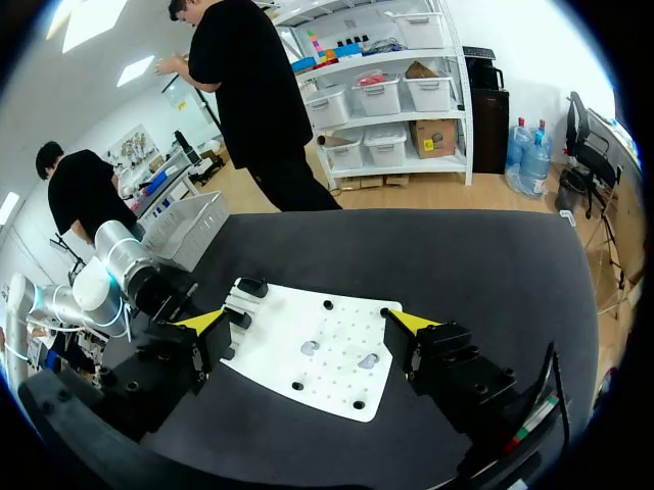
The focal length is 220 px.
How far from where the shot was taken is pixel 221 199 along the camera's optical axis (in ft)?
1.86

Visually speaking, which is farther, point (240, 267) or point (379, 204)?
point (379, 204)

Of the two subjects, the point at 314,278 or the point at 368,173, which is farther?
the point at 368,173

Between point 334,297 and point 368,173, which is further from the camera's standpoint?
point 368,173

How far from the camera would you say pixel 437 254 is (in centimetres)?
28.1

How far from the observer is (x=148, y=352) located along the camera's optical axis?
4.8cm

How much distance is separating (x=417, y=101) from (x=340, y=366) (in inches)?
54.90

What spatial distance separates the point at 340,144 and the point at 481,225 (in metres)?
1.44

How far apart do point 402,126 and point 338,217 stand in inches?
56.23

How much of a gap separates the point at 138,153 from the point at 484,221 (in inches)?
201.74

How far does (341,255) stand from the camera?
0.35m

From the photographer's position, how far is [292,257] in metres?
0.39

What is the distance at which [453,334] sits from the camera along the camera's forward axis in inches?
2.40

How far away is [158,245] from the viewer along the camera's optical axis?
64.5cm

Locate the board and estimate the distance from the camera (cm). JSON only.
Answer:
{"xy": [337, 384], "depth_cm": 21.3}

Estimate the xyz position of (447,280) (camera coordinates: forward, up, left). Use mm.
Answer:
(250, -57, -180)

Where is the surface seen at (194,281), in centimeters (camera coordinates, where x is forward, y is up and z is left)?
(45.7, -10.4, 28.7)

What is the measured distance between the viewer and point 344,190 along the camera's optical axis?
1.80 meters
